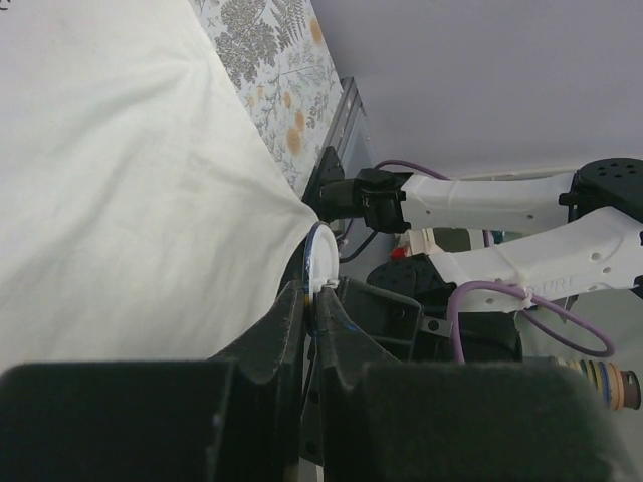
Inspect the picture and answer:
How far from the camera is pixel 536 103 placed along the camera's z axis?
73.0 cm

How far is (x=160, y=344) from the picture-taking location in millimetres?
330

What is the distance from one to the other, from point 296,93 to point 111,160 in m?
0.34

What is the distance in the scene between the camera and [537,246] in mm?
346

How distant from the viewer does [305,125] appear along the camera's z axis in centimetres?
59.2

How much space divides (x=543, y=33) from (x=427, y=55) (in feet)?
0.59

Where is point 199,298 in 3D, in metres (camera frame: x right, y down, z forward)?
(-0.108, 0.051, 0.373)

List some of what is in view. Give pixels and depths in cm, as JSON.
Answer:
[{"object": "brooch", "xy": [319, 263], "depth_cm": 14.8}]

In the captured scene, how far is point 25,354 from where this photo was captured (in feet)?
0.78

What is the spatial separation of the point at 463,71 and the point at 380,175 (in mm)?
325

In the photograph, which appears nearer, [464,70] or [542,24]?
[542,24]

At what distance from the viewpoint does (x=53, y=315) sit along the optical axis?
0.830ft

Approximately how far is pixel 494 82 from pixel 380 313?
2.205 feet

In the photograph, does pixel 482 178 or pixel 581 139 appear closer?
pixel 581 139

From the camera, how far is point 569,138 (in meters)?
0.77

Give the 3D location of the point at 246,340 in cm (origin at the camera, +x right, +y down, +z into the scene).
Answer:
(-1.5, 2.2, 9.0)

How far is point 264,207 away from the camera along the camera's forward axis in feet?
1.57

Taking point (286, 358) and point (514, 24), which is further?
point (514, 24)
